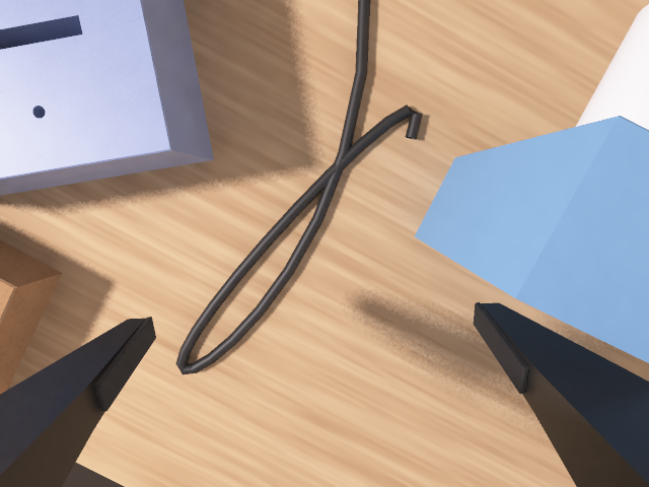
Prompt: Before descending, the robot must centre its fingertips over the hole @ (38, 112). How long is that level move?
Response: 126 mm

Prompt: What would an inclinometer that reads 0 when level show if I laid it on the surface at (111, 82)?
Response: 0°

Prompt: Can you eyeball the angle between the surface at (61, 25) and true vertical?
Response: 0°

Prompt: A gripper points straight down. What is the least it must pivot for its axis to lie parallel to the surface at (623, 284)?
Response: 90°

